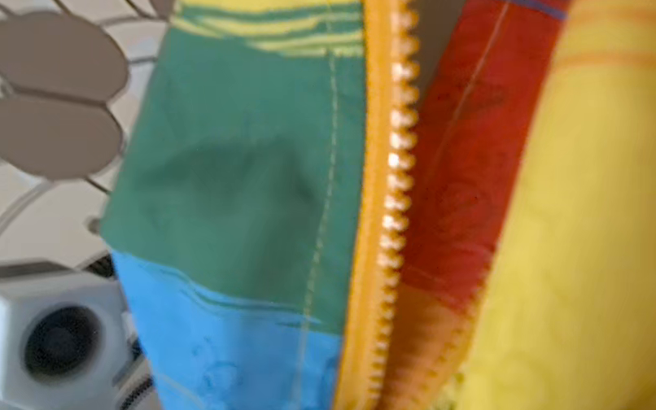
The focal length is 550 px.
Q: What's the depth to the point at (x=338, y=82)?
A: About 9.0 cm.
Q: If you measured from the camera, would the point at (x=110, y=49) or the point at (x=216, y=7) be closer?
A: The point at (x=216, y=7).
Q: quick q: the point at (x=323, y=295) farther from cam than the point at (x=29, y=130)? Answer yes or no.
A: No.
